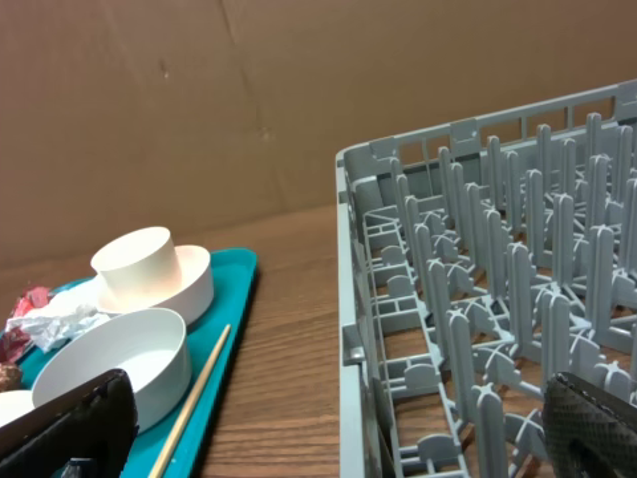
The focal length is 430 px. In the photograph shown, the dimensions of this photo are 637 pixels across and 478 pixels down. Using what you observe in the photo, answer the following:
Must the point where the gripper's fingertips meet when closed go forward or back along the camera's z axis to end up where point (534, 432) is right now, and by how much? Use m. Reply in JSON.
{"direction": "forward", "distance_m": 0.129}

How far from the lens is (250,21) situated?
20.65 inches

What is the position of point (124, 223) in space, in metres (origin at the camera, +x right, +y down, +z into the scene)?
(-0.300, -0.024, 0.678)

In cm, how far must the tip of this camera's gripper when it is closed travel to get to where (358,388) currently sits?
9.6

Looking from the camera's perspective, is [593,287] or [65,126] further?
[65,126]

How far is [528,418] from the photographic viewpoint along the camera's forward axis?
0.23 metres

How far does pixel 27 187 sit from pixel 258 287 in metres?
0.44

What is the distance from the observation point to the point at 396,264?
41.9 cm

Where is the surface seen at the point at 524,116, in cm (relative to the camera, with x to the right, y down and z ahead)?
(22.3, -13.3, 45.3)

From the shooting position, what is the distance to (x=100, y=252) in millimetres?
436

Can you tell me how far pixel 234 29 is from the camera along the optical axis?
0.53m

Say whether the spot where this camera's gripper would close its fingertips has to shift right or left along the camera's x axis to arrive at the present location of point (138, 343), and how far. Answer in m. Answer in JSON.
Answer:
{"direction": "left", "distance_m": 0.167}

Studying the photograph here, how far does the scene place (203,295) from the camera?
1.440ft

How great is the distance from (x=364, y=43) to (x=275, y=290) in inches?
12.64

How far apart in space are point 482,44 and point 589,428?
1.792 ft

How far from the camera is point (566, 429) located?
0.08m

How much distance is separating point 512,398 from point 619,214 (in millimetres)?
212

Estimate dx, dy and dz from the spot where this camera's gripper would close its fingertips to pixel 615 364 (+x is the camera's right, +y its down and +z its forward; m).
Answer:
(0.143, 0.028, 0.110)

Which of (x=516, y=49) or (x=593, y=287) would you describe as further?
(x=516, y=49)

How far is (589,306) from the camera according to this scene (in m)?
0.28

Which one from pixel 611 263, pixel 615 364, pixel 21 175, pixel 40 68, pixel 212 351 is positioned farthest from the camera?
pixel 21 175

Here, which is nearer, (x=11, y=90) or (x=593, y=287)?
(x=593, y=287)

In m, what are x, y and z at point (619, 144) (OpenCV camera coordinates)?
(0.278, -0.088, 0.383)

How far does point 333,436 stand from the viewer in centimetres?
29.0

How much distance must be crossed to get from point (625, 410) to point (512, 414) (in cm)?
17.9

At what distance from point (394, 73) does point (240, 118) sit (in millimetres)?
212

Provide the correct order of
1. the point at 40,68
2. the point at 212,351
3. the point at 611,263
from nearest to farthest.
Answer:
1. the point at 611,263
2. the point at 212,351
3. the point at 40,68
